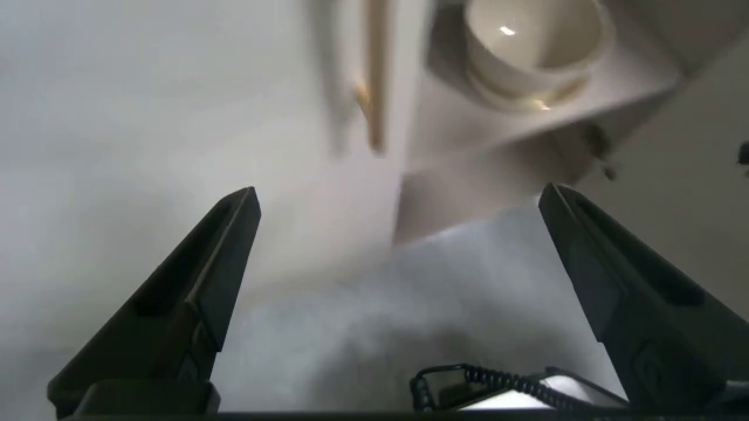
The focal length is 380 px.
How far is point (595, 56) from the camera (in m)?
0.379
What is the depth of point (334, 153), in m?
0.274
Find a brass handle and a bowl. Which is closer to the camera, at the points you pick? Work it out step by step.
Brass handle: at (376, 76), depth ≈ 17.5 cm
Bowl: at (540, 40), depth ≈ 45.3 cm
Depths: 17.5 < 45.3
Closer to the camera: brass handle
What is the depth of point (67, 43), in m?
0.136
